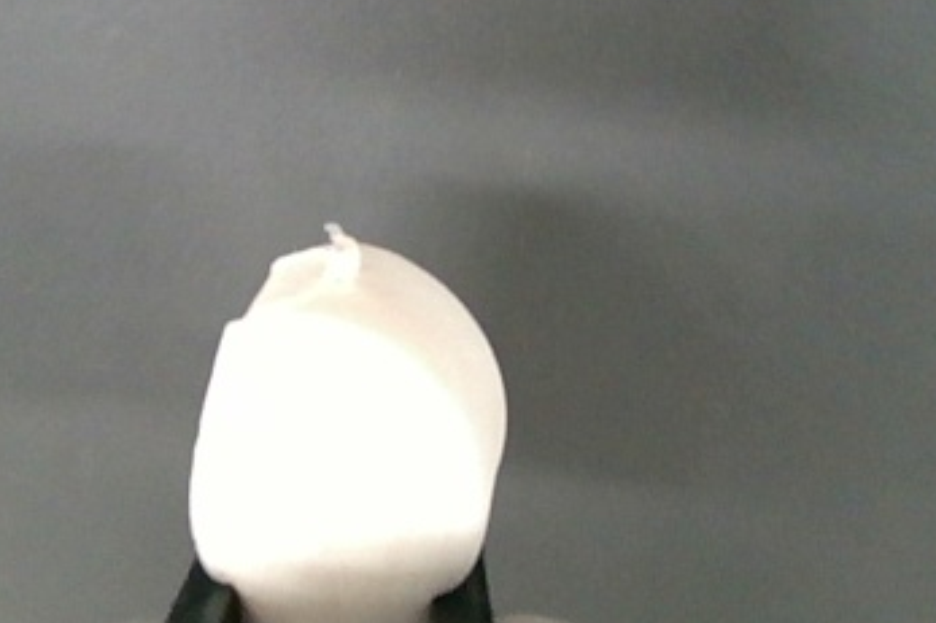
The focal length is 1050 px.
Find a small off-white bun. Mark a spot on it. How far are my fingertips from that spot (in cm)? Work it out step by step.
Where the fingertips would meet: pixel (347, 622), depth ~ 16.4 cm
Small off-white bun: pixel (354, 416), depth ~ 13.0 cm
Ahead = object depth - fingertip depth = 13.0 - 16.4 = -3.4 cm
Right of the fingertips ~ 0.3 cm
Down from the fingertips ~ -3.9 cm
Distance = sqrt(ahead**2 + right**2 + down**2) = sqrt((-3.4)**2 + 0.3**2 + (-3.9)**2) = 5.2 cm
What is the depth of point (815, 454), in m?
0.245
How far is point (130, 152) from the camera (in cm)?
22.8
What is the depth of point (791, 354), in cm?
23.6
